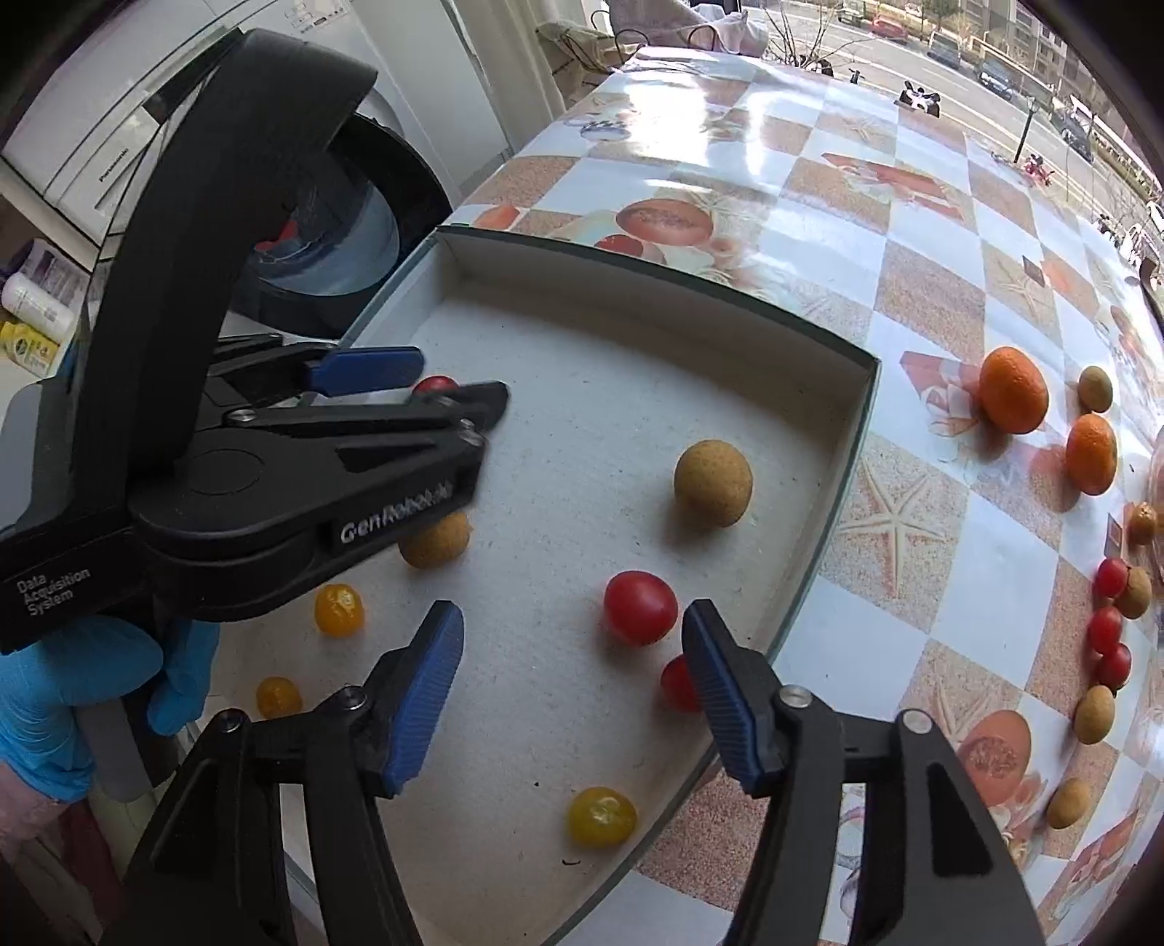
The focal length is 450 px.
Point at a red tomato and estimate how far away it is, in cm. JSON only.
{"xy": [640, 605], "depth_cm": 13.0}
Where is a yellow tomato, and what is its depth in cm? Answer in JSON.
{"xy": [600, 816], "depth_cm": 11.4}
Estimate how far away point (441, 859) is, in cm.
13.1
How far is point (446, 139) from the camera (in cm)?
77.5
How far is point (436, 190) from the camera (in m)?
0.40
